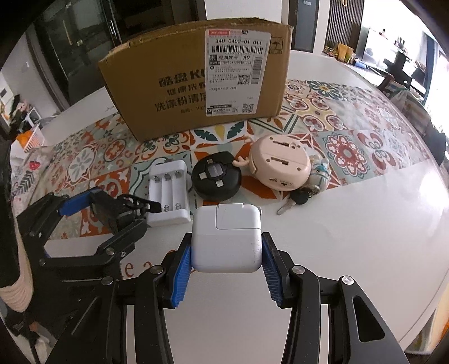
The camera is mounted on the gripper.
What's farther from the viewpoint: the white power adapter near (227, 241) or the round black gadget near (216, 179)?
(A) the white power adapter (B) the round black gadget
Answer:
(B)
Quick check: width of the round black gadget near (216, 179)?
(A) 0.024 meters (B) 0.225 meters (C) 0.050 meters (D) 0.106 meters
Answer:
(C)
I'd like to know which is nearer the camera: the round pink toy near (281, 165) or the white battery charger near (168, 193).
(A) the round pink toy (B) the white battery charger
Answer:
(A)
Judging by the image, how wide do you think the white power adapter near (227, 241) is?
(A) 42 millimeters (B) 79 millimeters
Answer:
(A)
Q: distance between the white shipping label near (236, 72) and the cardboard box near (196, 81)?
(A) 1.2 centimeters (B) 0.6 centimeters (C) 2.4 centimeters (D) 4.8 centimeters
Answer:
(D)
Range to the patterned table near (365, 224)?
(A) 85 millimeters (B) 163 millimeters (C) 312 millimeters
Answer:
(B)
